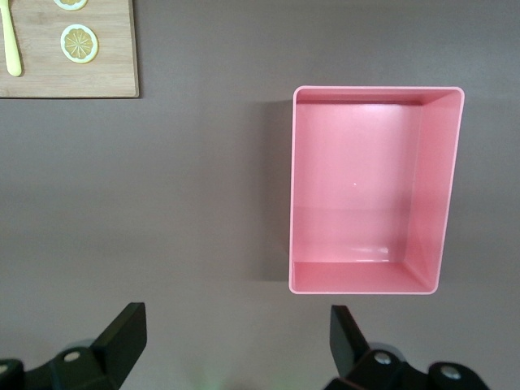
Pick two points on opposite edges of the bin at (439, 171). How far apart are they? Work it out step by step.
Actual size ≈ 25.5 cm
Edges: (291, 188), (451, 192)
Size in the image = √((451 − 291)² + (192 − 188)²) = 160 px
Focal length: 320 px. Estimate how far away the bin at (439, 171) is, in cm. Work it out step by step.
Distance from the camera = focal length × actual size ÷ size in the image = 320 × 25.5 ÷ 160 = 51.0 cm
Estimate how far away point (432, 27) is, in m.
0.511
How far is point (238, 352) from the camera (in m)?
0.651
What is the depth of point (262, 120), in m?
0.548
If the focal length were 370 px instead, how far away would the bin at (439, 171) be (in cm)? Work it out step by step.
Distance from the camera = focal length × actual size ÷ size in the image = 370 × 25.5 ÷ 160 = 59.0 cm
